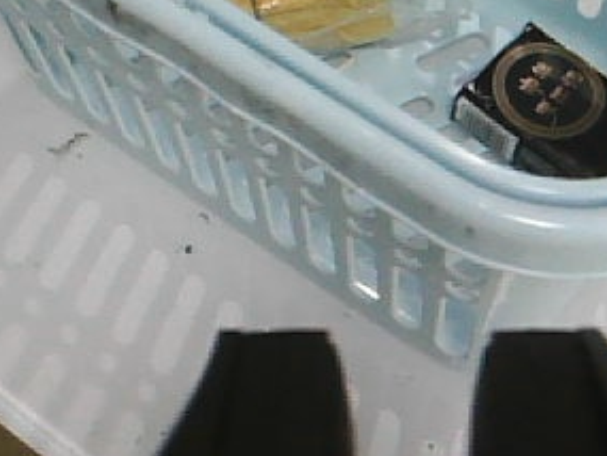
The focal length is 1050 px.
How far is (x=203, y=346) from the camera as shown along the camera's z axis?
16.48 inches

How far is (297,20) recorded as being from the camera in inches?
17.11

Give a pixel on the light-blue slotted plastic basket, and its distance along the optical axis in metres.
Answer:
(354,175), 0.253 metres

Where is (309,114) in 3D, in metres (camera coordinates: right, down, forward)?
(0.001, -0.027, 0.248)

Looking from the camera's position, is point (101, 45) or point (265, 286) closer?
point (101, 45)

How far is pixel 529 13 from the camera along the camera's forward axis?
0.48 meters

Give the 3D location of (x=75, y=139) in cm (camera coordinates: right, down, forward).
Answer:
(-9.9, -3.9, 46.4)

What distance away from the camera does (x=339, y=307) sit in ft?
1.39

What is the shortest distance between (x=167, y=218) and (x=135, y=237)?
0.01 m

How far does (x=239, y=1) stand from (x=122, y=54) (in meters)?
0.10

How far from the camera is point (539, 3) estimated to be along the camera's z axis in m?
0.47

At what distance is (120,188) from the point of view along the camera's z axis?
1.485 feet

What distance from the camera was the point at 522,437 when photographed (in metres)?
0.10

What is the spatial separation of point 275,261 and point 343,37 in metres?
0.10

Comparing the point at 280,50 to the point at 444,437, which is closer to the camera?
the point at 280,50

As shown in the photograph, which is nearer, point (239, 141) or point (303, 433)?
point (303, 433)

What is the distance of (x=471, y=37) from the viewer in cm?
48.0

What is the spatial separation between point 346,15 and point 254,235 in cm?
10.2
